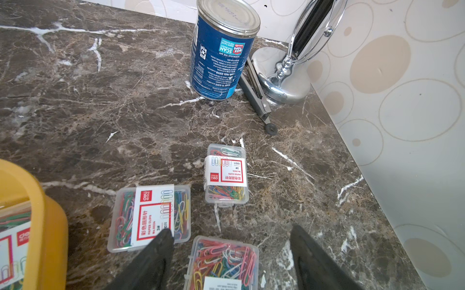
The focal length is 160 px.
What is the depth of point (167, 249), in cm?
9.0
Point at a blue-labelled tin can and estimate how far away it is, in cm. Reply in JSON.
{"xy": [226, 28], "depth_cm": 18.9}
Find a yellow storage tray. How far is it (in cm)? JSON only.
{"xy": [52, 239], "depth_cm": 11.3}
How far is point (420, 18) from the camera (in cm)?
28.6
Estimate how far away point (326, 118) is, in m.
0.359
